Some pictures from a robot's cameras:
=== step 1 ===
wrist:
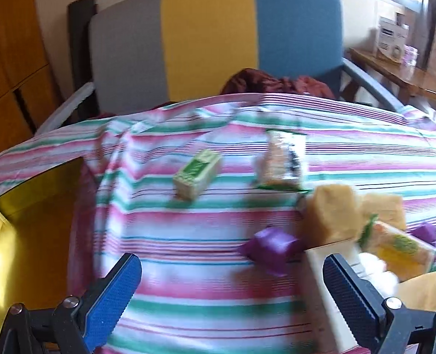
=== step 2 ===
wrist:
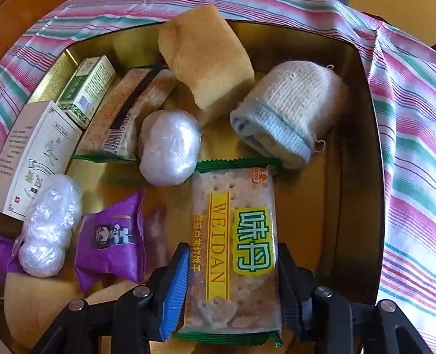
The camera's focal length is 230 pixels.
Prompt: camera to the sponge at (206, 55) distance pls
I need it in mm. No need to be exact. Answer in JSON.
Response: {"estimate_mm": 106}

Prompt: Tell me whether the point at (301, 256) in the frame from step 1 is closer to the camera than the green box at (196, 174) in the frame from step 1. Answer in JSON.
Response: {"estimate": true}

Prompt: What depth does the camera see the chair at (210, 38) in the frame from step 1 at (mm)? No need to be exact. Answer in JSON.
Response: {"estimate_mm": 776}

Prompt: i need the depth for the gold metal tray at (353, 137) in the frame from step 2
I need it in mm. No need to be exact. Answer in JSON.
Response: {"estimate_mm": 122}

